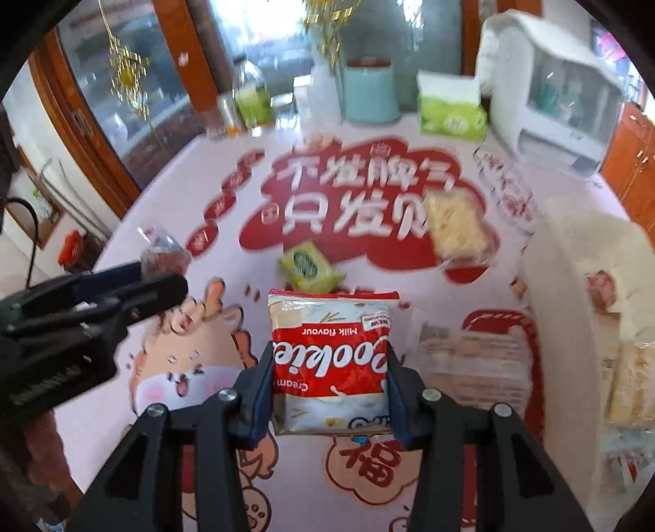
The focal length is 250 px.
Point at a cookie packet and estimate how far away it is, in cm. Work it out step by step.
Position in the image: (330, 360)
Edges: (274, 362), (387, 364)
Span in the image = √((387 - 274)² + (364 - 362)²) = 113 px
Physical span ≈ 4.7 cm
Depth = focal length · physical span / span in the image = 250 · 4.7 / 113 = 10.4 cm
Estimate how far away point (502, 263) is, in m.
0.23
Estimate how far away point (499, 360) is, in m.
0.14
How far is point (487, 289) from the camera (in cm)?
21.7
